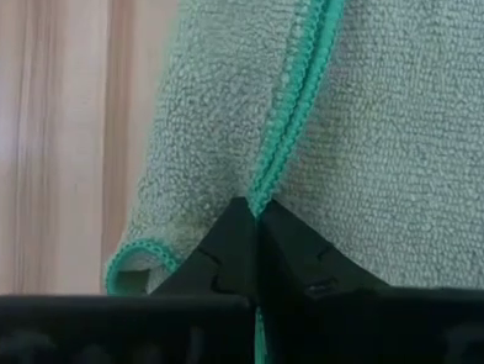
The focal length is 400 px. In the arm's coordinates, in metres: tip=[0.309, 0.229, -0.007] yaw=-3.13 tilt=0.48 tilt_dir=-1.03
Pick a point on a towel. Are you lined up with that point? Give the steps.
Towel: at (182, 204)
Spot straight below the gripper: (248, 210)
Gap right in the image ~ -0.019 m
Gap up in the image ~ 0.001 m
Image right, in the arm's axes = (cos(yaw), sin(yaw)) = (cos(-3.13), sin(-3.13)) = (-1.000, -0.012)
Image up, in the arm's axes = (-sin(yaw), cos(yaw)) = (0.012, -1.000)
Move = gap right * image right + gap up * image up = -0.019 * (-1.000, -0.012) + 0.001 * (0.012, -1.000) = (0.019, -0.001) m
Target = tip + move = (0.309, 0.229) + (0.019, -0.001) = (0.328, 0.228) m
Distance to move = sqrt(0.019**2 + (-0.001)**2) = 0.019 m
Lined up (within 0.02 m)? 0.019 < 0.02, so yes
